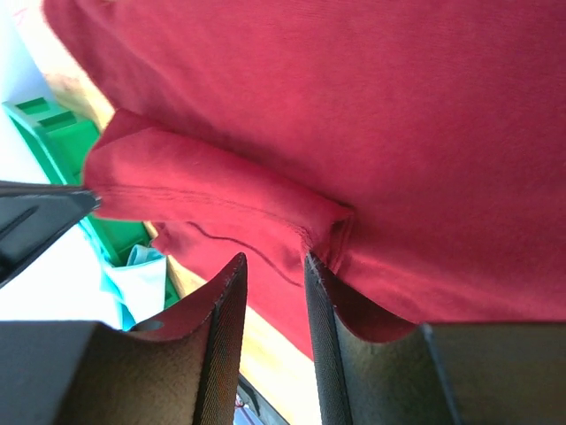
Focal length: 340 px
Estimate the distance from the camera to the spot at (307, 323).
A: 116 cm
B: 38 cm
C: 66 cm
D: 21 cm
D

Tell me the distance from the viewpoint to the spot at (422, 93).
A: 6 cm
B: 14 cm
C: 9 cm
C

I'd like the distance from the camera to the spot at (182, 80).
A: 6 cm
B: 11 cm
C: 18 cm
C

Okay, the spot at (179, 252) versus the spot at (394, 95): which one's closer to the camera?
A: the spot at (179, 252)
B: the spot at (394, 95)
B

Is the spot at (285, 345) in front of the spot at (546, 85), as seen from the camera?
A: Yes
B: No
B

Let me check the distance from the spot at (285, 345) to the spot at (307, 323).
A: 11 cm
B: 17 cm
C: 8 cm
A

